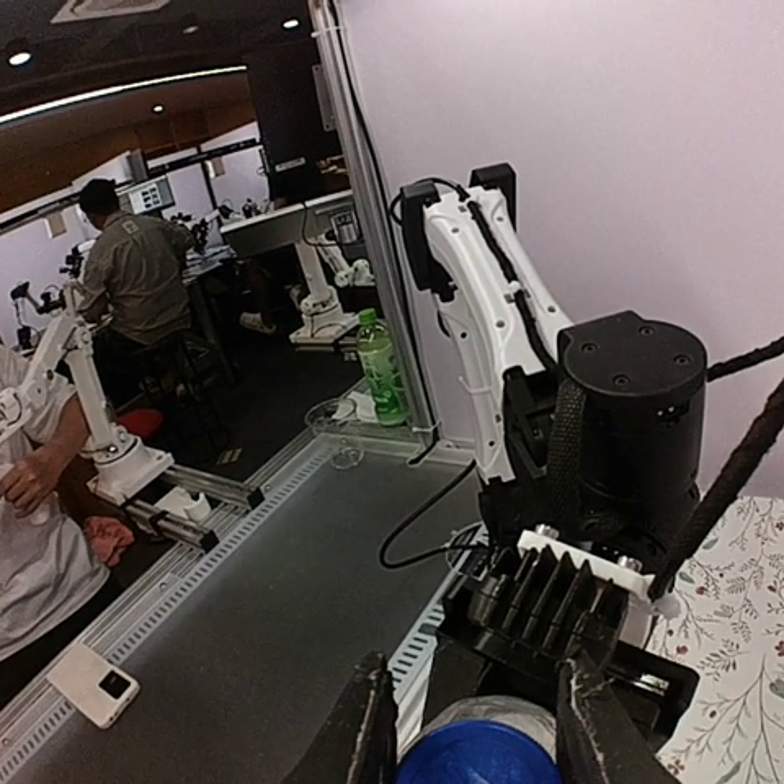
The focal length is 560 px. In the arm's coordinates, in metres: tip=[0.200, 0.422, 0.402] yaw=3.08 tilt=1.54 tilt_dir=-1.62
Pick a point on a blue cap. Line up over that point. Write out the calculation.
Blue cap: pixel (476, 757)
Going straight down, the gripper lands: below the image
Error right in the image ≈ -0.001 m
Error up in the image ≈ -0.016 m, ignoring height (the point only appears above the landing spot because of the viewpoint)
Image right, in the arm's axes = (cos(yaw), sin(yaw)) = (cos(3.08), sin(3.08)) = (-0.998, 0.062)
Image up, in the arm's axes = (-sin(yaw), cos(yaw)) = (-0.062, -0.998)
Move = error right × image right + error up × image up = -0.001 × (-0.998, 0.062) + (-0.016) × (-0.062, -0.998) = (0.002, 0.016) m
New position = tip + move = (0.200, 0.422) + (0.002, 0.016) = (0.202, 0.438) m
Distance to move = √(0.002² + 0.016²) = 0.016 m
Lined up before the move (within 0.02 m)? 0.016 < 0.02, so yes
